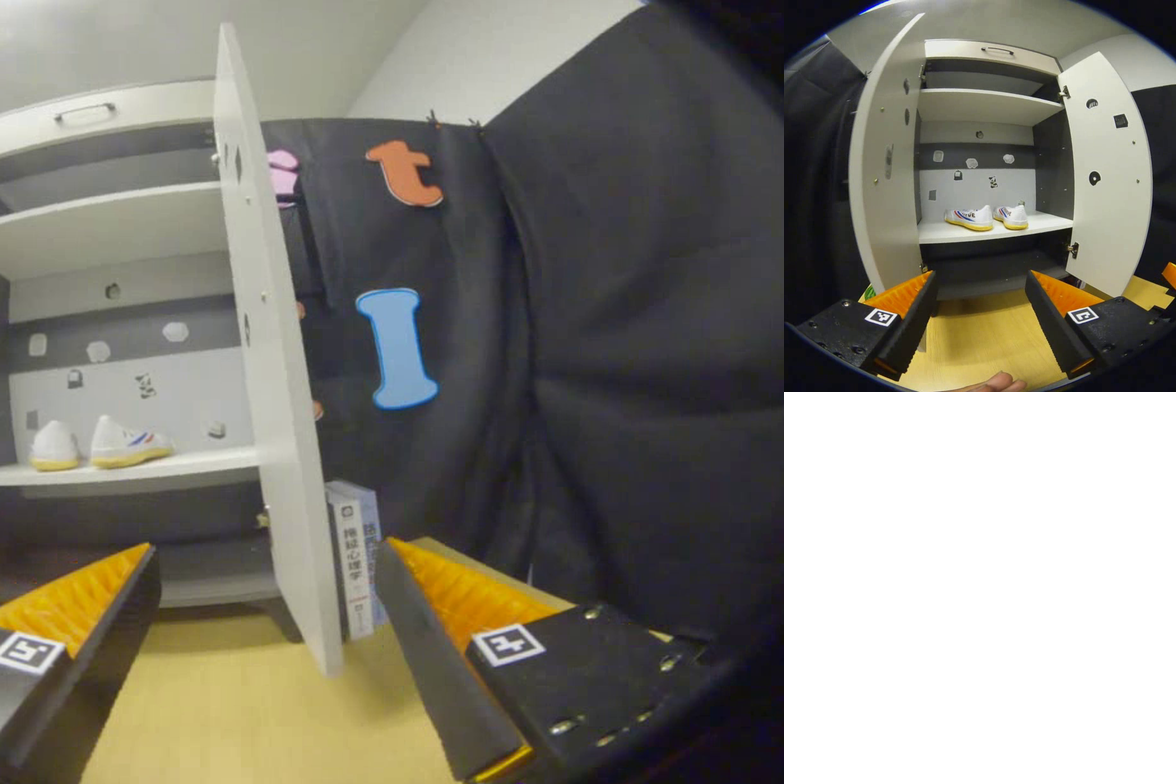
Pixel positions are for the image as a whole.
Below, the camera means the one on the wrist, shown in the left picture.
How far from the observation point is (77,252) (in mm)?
557

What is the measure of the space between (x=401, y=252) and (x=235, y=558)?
869 mm

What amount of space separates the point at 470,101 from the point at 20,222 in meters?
1.534

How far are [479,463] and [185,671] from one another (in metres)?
0.858

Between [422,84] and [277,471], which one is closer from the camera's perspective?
[277,471]

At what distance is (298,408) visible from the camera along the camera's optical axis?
0.256m

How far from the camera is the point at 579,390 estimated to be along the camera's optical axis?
100.0 centimetres

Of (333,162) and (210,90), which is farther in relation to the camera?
(333,162)

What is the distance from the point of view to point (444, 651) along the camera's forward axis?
8.2cm

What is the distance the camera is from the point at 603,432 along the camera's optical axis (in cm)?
93.7

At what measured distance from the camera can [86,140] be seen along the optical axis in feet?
1.371

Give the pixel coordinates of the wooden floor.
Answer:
(236,727)

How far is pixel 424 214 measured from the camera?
103.6cm

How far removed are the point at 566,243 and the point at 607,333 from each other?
0.286 m

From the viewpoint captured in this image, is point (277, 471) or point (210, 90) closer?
point (277, 471)

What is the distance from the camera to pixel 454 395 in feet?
3.307

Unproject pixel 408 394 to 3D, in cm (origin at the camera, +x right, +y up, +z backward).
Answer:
(4.0, -0.7, -97.3)

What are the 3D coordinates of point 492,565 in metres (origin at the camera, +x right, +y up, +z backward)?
(0.337, -0.571, -1.105)
